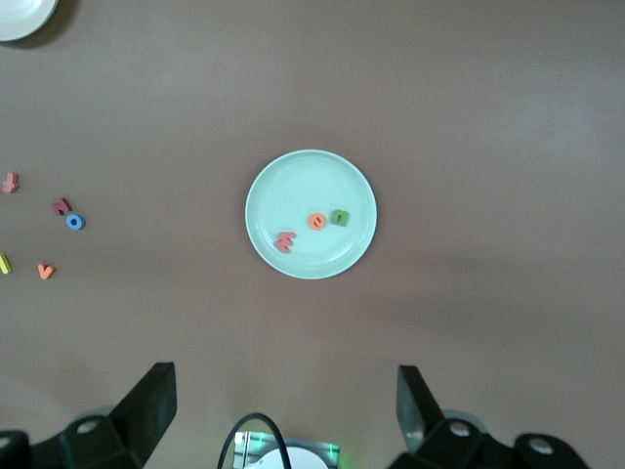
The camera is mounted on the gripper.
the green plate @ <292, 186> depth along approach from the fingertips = 43 cm.
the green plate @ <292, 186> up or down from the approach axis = Up.
